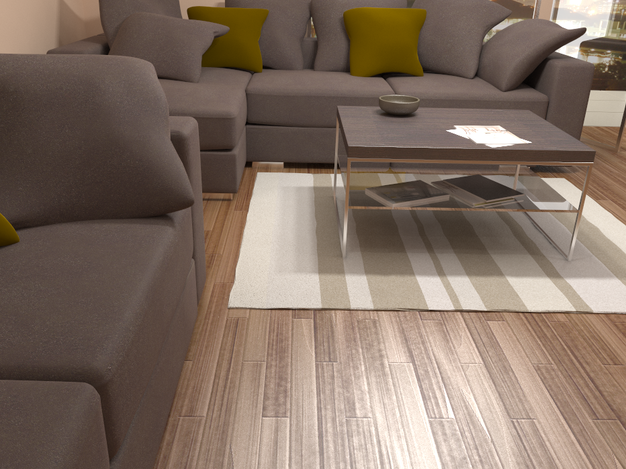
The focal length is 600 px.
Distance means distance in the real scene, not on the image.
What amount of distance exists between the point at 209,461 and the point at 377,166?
2056 mm

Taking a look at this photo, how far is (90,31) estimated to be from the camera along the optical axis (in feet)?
16.7

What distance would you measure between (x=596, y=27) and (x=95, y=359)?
4872mm

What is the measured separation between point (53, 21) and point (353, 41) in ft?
7.31

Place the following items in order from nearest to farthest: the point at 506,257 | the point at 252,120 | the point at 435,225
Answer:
the point at 506,257, the point at 435,225, the point at 252,120

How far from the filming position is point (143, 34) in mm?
3890

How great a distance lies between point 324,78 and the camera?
412 centimetres

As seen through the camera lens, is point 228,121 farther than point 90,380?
Yes

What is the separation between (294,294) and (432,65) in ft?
8.71

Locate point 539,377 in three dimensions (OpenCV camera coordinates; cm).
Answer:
(78, 49, 206)

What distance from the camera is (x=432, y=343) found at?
2230mm

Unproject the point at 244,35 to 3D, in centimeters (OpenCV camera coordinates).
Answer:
(-51, -149, 446)

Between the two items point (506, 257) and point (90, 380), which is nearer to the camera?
point (90, 380)

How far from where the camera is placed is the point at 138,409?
1.42 metres

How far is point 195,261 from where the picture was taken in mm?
2207

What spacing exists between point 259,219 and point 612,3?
3388 mm

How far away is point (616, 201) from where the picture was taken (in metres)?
3.71

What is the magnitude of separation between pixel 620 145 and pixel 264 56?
302 cm

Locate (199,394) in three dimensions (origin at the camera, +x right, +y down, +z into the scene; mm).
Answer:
(-368, 517, 1925)

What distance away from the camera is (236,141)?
3402 mm

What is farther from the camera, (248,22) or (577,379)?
(248,22)

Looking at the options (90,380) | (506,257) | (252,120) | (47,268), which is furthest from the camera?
(252,120)

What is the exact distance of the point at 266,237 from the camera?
3055 mm
